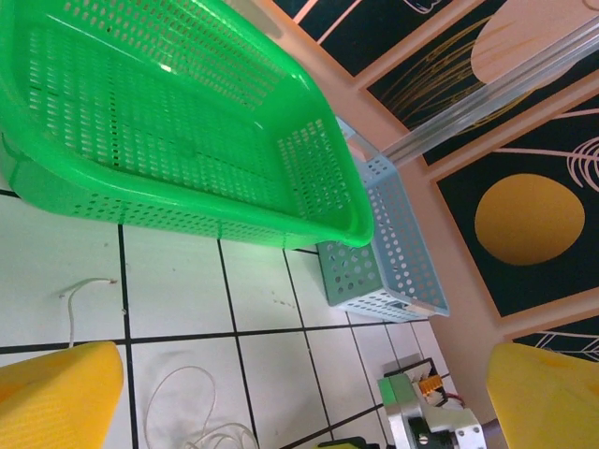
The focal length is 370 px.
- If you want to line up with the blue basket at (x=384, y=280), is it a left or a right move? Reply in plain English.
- Easy: right.
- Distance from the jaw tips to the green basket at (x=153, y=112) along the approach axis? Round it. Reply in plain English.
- 31 cm more.
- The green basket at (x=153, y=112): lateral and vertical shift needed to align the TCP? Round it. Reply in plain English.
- 15 cm to the left and 1 cm up in the gripper frame.
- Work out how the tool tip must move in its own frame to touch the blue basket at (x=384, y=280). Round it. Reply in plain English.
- The fingertips will meet the blue basket at (x=384, y=280) after a gripper-frame move of 9 cm to the right, 17 cm down and 28 cm forward.
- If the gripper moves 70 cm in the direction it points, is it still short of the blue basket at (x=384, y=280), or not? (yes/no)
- No
